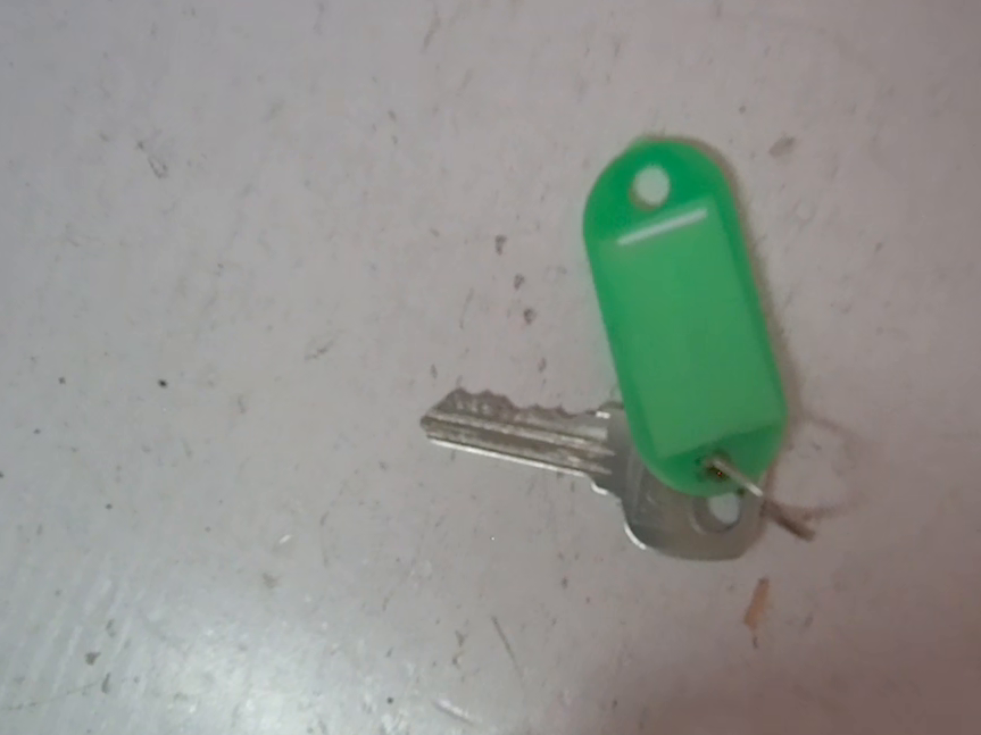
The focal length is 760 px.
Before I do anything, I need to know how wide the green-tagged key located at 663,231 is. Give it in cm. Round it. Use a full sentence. To grasp the green-tagged key located at 663,231, the gripper must open about 2 centimeters.
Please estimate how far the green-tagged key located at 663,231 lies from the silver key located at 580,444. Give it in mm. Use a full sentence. Taking depth into account, the green-tagged key located at 663,231 and the silver key located at 580,444 are 33 millimeters apart.
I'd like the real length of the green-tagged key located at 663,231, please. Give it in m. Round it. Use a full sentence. The real-world length of the green-tagged key located at 663,231 comes to approximately 0.05 meters.
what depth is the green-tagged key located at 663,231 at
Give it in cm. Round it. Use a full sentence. The distance between the lens and the green-tagged key located at 663,231 is 11 centimeters.
